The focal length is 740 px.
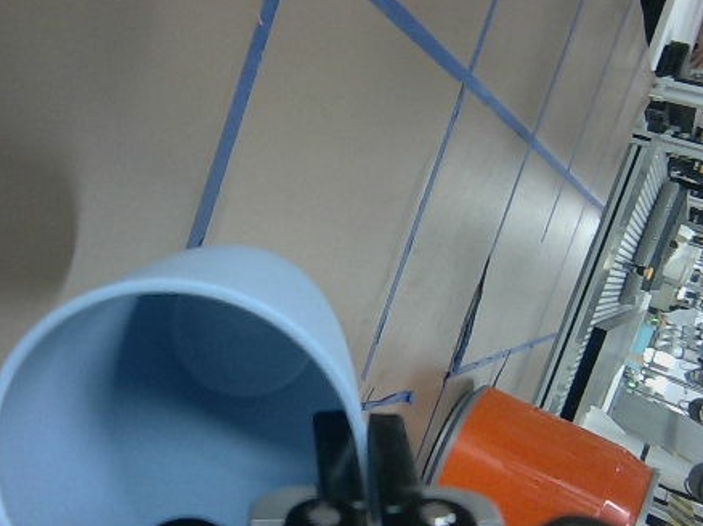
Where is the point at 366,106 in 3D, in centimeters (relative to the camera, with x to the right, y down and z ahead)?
(0.8, -8.1, 38.7)

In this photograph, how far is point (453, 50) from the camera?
46.7 centimetres

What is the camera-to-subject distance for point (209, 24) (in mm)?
257

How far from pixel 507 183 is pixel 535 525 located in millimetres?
324

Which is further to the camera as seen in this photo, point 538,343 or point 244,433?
point 538,343

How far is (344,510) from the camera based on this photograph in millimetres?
109

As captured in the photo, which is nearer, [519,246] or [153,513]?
[153,513]

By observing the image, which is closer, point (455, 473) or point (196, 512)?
point (196, 512)

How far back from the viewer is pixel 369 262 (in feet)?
1.503

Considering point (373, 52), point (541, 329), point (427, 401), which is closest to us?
point (373, 52)

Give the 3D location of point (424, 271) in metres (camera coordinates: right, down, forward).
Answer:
(0.054, 0.007, 0.561)

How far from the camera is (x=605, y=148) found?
114.1cm

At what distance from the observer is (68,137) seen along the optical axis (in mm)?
216

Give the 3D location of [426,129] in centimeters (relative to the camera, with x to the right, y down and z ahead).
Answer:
(4.6, -8.4, 47.1)

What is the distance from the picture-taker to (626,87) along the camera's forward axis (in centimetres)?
112.3

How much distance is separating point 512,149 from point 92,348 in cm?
53.7

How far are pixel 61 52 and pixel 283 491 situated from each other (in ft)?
0.476

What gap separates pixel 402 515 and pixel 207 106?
0.194 m

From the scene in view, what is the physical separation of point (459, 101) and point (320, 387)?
0.324 m

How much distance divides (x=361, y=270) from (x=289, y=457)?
0.811 ft

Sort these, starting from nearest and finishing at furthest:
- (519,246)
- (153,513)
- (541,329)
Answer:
1. (153,513)
2. (519,246)
3. (541,329)

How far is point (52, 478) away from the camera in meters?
0.160

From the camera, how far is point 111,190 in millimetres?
239
